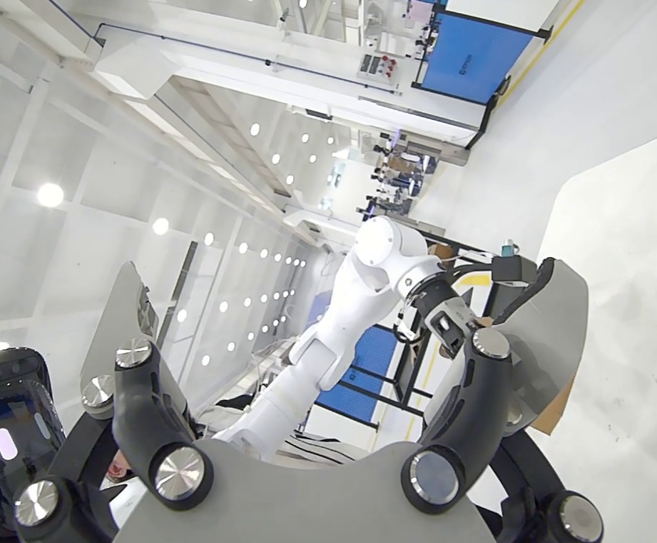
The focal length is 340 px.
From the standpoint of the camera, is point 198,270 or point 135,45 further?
point 198,270

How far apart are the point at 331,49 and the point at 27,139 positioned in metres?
3.171

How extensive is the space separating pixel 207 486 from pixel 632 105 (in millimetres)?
2271

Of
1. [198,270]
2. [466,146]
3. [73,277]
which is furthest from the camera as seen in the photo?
[198,270]

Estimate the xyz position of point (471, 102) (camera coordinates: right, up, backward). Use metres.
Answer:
(1.695, 2.022, -3.913)

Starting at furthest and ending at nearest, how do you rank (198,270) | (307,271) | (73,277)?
(307,271)
(198,270)
(73,277)

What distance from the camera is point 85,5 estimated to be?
3037mm

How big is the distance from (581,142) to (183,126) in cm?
401.0

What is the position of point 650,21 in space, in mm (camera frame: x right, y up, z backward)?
(1635, 1249, -1488)

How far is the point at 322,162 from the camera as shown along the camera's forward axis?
562.3cm

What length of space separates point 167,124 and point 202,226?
187.8 cm

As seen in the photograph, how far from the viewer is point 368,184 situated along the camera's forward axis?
5.382 meters

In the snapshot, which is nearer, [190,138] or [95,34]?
[95,34]

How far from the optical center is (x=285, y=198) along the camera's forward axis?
5.863m

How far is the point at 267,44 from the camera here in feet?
11.427

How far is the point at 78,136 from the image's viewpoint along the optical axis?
3377 mm

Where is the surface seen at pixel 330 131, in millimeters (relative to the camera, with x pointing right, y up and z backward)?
(-33, 2295, -5452)

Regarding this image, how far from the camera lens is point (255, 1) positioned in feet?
14.196

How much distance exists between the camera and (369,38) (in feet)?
15.370

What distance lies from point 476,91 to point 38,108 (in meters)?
4.501

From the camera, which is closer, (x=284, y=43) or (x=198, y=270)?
(x=284, y=43)

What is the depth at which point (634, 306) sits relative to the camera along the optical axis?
47.0 cm

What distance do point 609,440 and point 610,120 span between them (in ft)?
6.388
